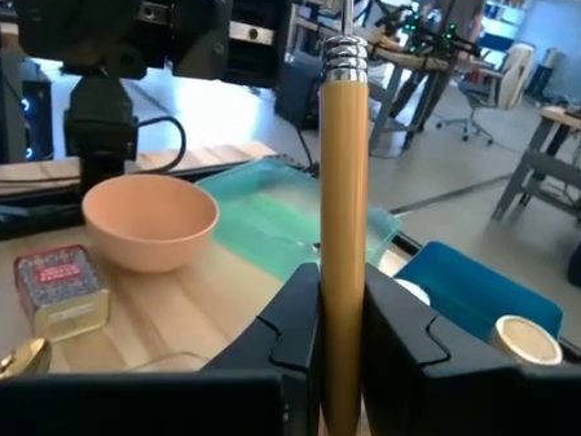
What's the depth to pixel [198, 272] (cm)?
52.5 centimetres from the camera.
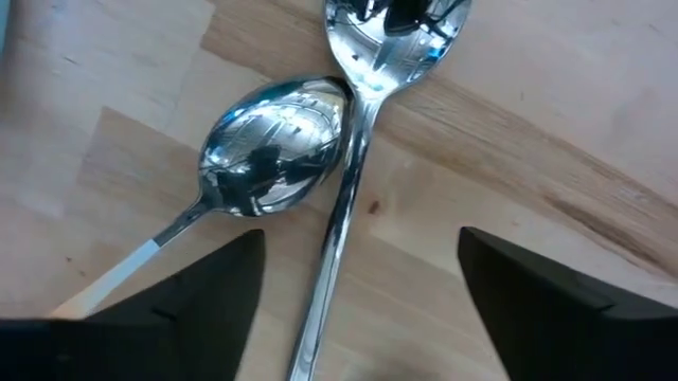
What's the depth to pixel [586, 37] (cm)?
10.7 centimetres from the camera.
